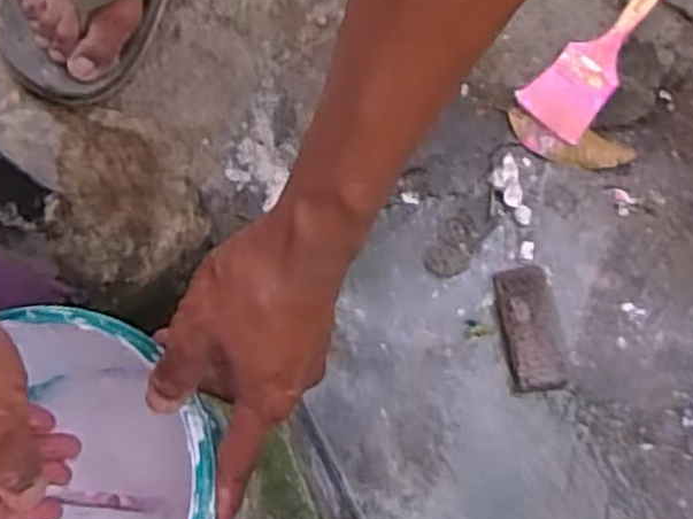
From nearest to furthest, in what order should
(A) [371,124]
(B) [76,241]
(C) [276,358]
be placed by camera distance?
(A) [371,124], (C) [276,358], (B) [76,241]

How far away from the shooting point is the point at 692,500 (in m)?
0.650

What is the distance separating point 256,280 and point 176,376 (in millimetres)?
71

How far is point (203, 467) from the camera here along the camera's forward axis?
378 mm

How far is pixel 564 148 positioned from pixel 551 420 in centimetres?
24.8

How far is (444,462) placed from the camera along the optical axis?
677 millimetres

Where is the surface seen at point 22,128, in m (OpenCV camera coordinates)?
(-0.240, -0.101, 0.621)

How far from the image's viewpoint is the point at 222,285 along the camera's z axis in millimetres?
327

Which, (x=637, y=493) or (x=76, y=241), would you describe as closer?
(x=76, y=241)

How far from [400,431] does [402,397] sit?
0.091 feet

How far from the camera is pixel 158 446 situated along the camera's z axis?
19.34 inches

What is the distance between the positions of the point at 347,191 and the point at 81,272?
366 mm

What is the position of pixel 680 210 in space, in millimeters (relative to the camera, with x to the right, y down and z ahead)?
(314, -45, 703)

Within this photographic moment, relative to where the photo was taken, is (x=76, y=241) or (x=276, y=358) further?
(x=76, y=241)

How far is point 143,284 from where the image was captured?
63.2 centimetres

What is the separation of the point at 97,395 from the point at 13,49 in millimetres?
298

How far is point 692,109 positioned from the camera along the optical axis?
27.93 inches

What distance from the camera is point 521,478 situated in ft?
2.176

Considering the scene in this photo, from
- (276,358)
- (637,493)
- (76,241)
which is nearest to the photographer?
(276,358)

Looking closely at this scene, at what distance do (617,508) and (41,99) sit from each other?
56.9cm

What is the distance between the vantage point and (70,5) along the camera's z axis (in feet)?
2.058

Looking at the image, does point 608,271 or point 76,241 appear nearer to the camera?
point 76,241

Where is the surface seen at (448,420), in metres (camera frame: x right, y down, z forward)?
(0.091, 0.137, 0.685)
